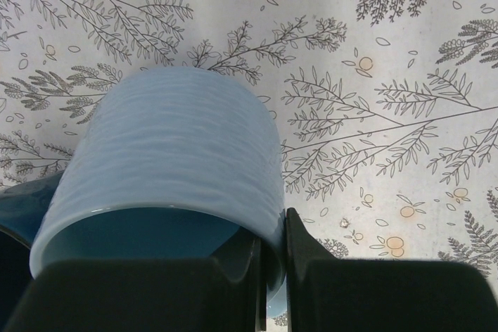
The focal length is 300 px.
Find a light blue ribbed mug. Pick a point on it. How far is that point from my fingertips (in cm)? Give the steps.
Where the fingertips would meet: pixel (276, 210), depth ≈ 14.9 cm
Light blue ribbed mug: pixel (170, 181), depth ≈ 9.2 cm
Ahead = object depth - fingertip depth = 9.2 - 14.9 = -5.7 cm
Right of the fingertips ≈ -3.1 cm
Down from the fingertips ≈ -1.6 cm
Total distance = √(ahead² + right² + down²) = √((-5.7)² + (-3.1)² + (-1.6)²) = 6.7 cm
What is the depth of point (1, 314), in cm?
17.2
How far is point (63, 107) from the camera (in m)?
0.203
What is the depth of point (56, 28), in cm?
18.6
